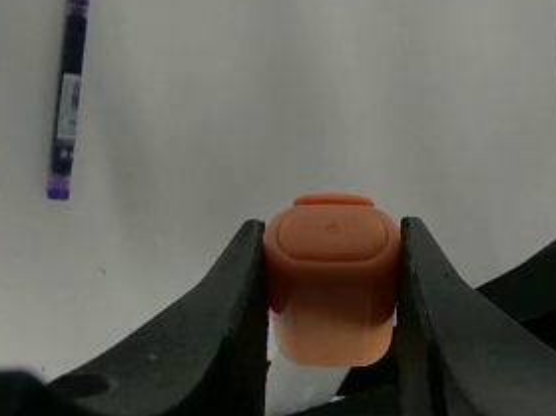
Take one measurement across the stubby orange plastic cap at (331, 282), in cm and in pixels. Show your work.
Real size ~ 3.2 cm
Edge pixels: (331, 196), (331, 365)
Size in the image = 365 - 196 = 169 px
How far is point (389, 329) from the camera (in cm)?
14.0
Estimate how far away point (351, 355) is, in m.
0.14
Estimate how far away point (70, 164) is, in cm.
36.1
